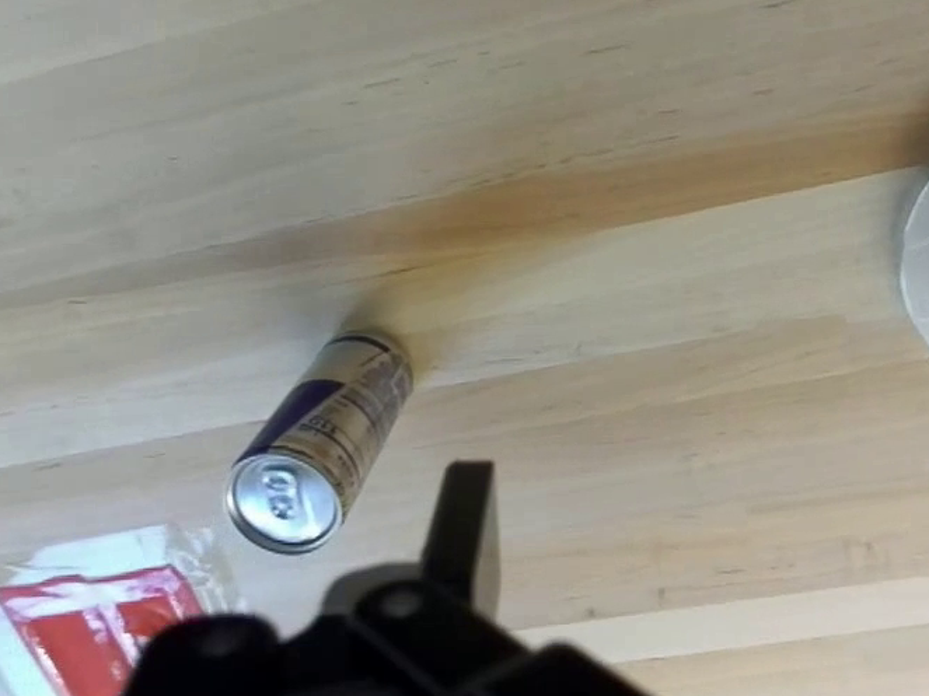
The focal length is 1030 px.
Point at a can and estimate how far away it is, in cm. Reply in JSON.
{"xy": [304, 464], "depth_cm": 42.7}
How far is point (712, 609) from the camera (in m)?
0.60
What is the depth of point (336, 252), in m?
0.52
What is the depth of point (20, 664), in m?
0.67
